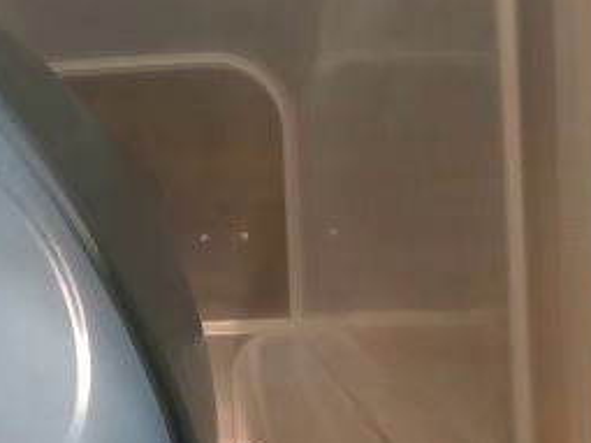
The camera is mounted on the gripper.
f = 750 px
What's the camera's distance to the point at (480, 191) in mm?
Roughly 200 millimetres

The point at (221, 117): more than 300 millimetres from the lens or not?
No

What depth would a depth sensor at the camera report for the point at (529, 302) in mm?
Roughly 200 millimetres

Say whether the point at (12, 362) is located less than 200 millimetres from the camera that shot this.
Yes

